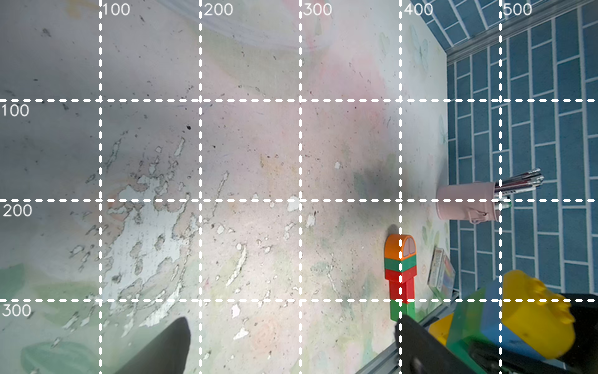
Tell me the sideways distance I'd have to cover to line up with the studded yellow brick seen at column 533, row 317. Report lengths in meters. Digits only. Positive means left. -0.184
